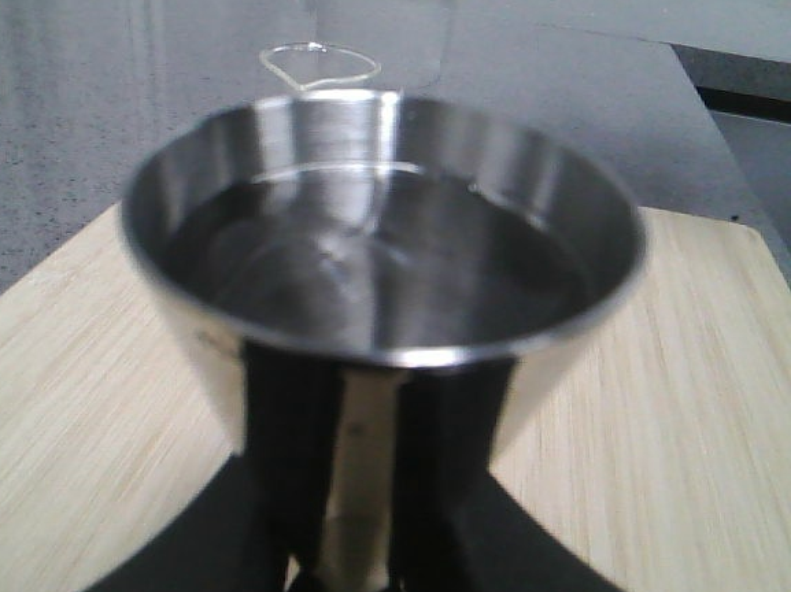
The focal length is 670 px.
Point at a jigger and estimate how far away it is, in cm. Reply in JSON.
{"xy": [381, 269], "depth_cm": 9.8}
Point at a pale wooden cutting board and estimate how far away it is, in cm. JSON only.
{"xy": [67, 433], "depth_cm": 18.4}
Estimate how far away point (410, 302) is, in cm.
9.6
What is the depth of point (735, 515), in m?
0.181
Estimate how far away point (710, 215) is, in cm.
37.7
